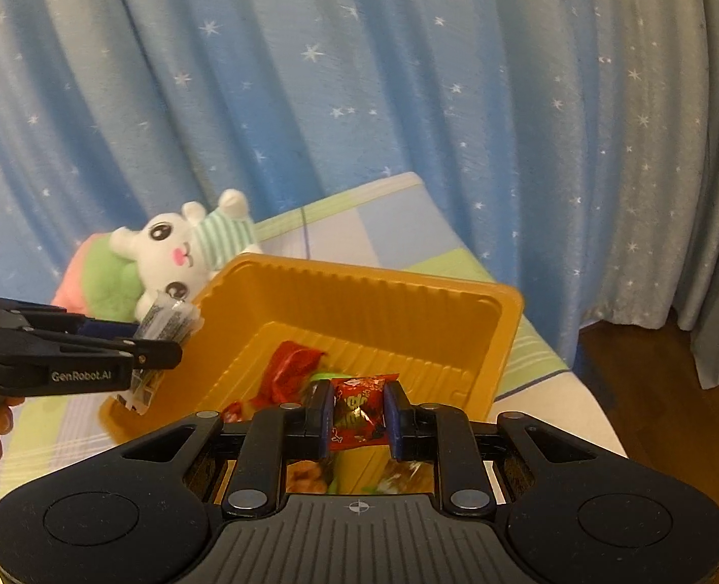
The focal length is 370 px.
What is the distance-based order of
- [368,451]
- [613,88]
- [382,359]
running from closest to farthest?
[368,451] < [382,359] < [613,88]

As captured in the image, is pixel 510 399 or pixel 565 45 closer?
pixel 510 399

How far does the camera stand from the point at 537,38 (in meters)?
0.467

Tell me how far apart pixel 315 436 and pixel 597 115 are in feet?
2.850

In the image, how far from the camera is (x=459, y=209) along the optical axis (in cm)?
74.8

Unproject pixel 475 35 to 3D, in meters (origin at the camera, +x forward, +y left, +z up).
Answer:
(0.522, -0.199, 0.441)

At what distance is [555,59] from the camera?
47.2 cm

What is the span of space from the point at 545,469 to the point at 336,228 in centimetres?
44.6

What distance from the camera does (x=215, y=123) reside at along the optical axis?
0.534m

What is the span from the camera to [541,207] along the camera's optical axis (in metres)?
0.708

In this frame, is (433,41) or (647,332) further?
(647,332)

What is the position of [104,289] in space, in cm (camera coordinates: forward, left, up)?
(39.4, 31.5, 0.5)

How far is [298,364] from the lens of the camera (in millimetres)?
284

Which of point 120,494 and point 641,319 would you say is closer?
point 120,494

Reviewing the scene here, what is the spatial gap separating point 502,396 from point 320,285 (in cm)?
16.6

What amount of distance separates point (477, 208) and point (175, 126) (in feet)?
1.934

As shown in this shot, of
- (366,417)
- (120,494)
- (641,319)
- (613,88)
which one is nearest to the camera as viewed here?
(120,494)

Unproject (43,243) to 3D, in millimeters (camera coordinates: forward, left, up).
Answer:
(577, 647, 104)

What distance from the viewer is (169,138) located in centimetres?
51.3

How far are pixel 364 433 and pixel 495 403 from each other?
15.1cm

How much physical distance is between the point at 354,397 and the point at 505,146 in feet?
2.248

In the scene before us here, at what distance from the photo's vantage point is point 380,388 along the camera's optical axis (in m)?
0.134

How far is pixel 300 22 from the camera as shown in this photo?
44.6 cm
